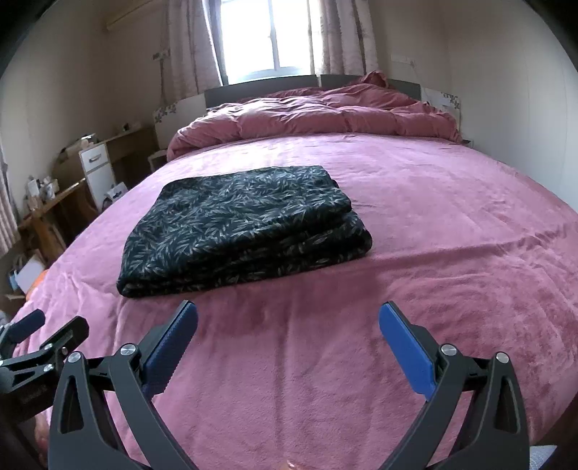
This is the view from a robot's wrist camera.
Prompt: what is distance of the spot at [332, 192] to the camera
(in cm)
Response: 24.9

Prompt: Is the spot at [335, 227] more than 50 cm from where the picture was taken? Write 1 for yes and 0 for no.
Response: 0

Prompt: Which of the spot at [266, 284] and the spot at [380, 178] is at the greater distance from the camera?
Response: spot at [380, 178]

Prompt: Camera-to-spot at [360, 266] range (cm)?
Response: 23.1

